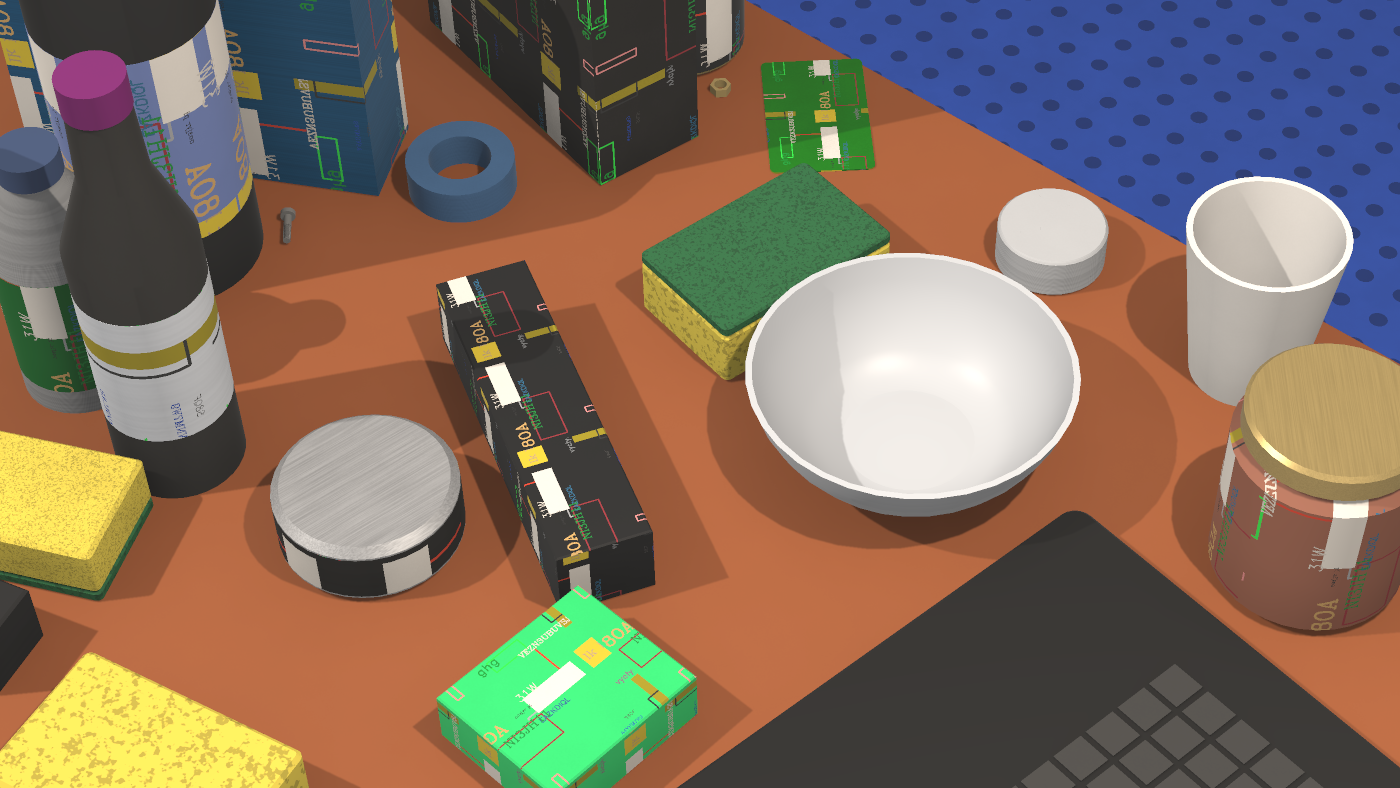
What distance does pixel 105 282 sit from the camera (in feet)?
3.703

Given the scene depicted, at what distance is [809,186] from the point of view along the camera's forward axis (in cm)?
130.9

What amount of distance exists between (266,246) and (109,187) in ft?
0.780

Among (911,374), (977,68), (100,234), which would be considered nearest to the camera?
(100,234)

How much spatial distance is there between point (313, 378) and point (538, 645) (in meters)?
0.218

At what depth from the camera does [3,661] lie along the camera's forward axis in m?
1.153

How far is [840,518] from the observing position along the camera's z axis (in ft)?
3.990

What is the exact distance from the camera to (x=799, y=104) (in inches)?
55.30

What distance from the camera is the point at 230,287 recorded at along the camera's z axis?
132.3cm

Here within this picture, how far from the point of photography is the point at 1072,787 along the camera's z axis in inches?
43.34

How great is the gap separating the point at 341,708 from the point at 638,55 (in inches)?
14.54

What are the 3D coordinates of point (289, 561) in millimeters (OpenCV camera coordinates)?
(-183, 75, 1194)

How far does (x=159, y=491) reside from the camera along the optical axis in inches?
48.37

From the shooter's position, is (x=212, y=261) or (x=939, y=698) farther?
(x=212, y=261)

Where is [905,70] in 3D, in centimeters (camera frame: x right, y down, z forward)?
(18.5, -29.1, 240.2)

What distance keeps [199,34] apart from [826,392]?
0.332m

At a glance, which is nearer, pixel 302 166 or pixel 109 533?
pixel 109 533
